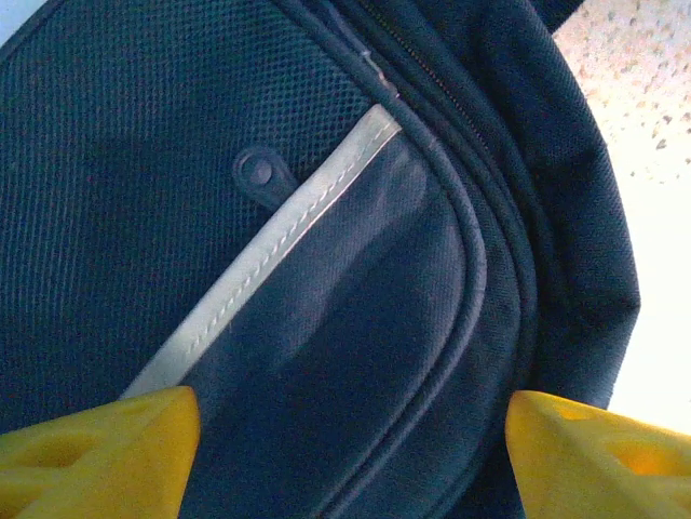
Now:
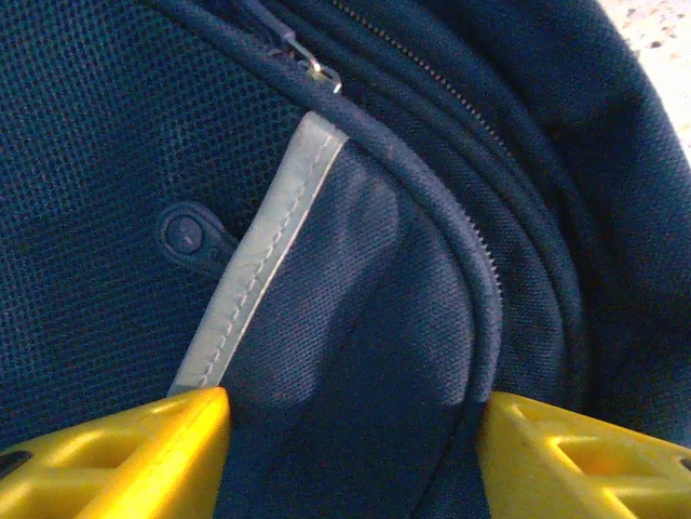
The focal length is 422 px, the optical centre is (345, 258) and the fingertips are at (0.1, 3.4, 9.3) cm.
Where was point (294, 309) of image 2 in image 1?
[329, 245]
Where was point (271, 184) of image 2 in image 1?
[337, 147]
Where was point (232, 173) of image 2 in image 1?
[304, 135]
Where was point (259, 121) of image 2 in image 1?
[337, 102]
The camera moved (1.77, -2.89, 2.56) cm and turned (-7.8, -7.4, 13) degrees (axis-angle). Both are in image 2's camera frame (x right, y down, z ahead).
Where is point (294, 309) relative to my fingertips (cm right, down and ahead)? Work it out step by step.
In image 1: (329, 245)
Lens distortion: small
With the camera's turn undone = (329, 245) rotated by (7.8, 7.4, -13) degrees = (374, 185)
Parallax in y = 185 − 309 = -124 px
Pixels from centre = 185 − 258 = -73 px
Depth = (focal length × move down − pixels from centre × move ahead) ÷ parallax = (422 × (-2.89) − (-73) × 2.56) ÷ (-124) = (-1219.58 − (-186.88)) ÷ (-124) = -1032.7 ÷ (-124) = 8.3 cm
Right of the camera = (x − centre x) × depth ÷ focal length = (294 − 345) × 8.3 ÷ 422 = -1.0 cm
Down from the camera = (y − centre y) × depth ÷ focal length = (309 − 258) × 8.3 ÷ 422 = 1.0 cm
Offset = (right, down, depth) − fingertips = (-1.0, 1.0, 8.3) − (0.1, 3.4, 9.3) = (-1.1, -2.4, -1.0) cm
Between the fingers? no
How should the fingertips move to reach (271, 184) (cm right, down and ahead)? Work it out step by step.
In image 1: (337, 147)
Lens distortion: small
With the camera's turn undone = (337, 147) rotated by (7.8, 7.4, -13) degrees = (359, 82)
Parallax in y = 82 − 184 = -102 px
Pixels from centre = 82 − 258 = -176 px
Depth = (focal length × move down − pixels from centre × move ahead) ÷ parallax = (422 × (-2.89) − (-176) × 2.56) ÷ (-102) = (-1219.58 − (-450.56)) ÷ (-102) = -769.02 ÷ (-102) = 7.5 cm
Right of the camera = (x − centre x) × depth ÷ focal length = (271 − 345) × 7.5 ÷ 422 = -1.3 cm
Down from the camera = (y − centre y) × depth ÷ focal length = (184 − 258) × 7.5 ÷ 422 = -1.3 cm
Offset = (right, down, depth) − fingertips = (-1.3, -1.3, 7.5) − (0.1, 3.4, 9.3) = (-1.4, -4.7, -1.8) cm
Between the fingers? no
